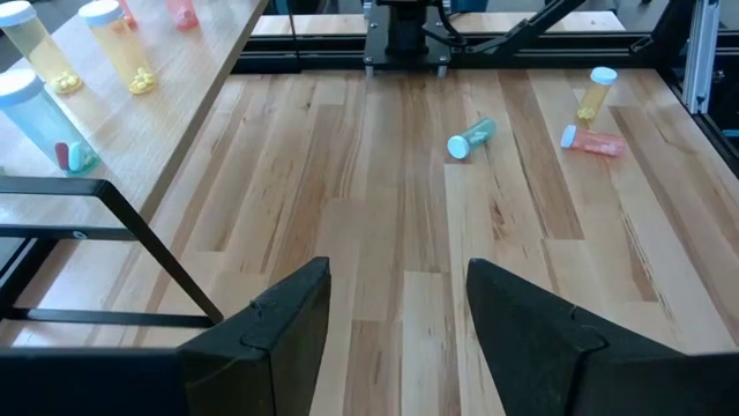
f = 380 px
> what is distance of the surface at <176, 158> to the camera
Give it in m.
0.249 metres
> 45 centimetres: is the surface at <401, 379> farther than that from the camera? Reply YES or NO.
NO
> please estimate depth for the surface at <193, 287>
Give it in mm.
269 millimetres
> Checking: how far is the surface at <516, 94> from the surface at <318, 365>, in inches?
19.7 inches
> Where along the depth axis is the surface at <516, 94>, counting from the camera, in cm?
50.2 centimetres
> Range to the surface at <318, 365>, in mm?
90 millimetres
